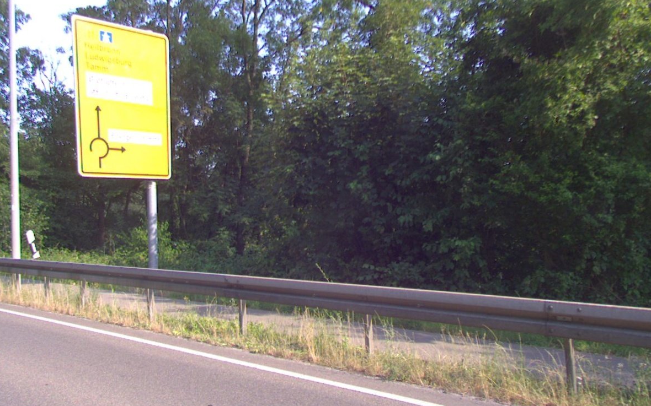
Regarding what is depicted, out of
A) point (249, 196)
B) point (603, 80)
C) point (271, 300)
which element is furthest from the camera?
point (249, 196)

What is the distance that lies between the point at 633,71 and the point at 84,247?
108ft

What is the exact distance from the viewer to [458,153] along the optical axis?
883cm

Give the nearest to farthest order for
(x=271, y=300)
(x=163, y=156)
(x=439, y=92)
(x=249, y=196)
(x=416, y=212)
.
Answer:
(x=271, y=300), (x=416, y=212), (x=439, y=92), (x=163, y=156), (x=249, y=196)

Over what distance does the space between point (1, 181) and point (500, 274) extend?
915 inches

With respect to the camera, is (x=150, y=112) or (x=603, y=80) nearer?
(x=603, y=80)

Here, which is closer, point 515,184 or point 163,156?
point 515,184

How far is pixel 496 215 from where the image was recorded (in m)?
8.93

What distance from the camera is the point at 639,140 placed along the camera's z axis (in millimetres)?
8215

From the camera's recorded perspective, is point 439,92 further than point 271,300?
Yes

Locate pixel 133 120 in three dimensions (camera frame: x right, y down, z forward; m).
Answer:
(-4.38, -1.83, 12.13)

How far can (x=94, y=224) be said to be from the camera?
3166 cm

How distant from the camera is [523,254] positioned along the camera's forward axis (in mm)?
10435

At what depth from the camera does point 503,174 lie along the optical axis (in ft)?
29.1

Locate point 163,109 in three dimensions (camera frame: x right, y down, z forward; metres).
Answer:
(-3.88, -2.18, 12.87)

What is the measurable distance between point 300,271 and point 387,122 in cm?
350

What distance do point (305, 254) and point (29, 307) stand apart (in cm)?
542

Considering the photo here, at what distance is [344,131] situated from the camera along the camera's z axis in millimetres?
10409

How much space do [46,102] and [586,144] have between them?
103ft

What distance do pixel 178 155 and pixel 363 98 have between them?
16.9 feet

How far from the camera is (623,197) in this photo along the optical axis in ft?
26.3

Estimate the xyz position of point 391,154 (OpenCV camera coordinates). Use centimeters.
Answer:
(112, -82, 987)

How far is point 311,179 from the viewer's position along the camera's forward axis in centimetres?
1179
